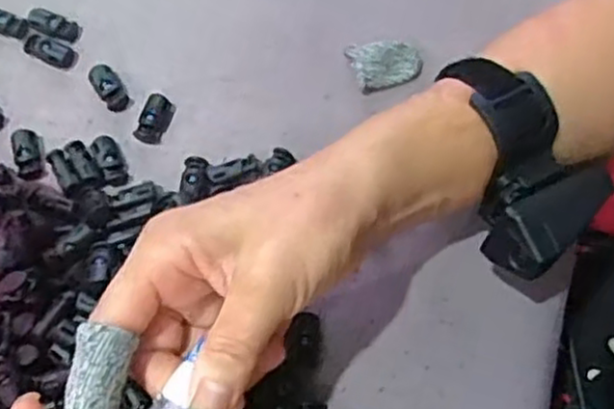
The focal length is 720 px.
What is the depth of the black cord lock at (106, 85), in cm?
41.2
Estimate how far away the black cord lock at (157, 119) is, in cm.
40.3
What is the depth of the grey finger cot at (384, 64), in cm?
41.9
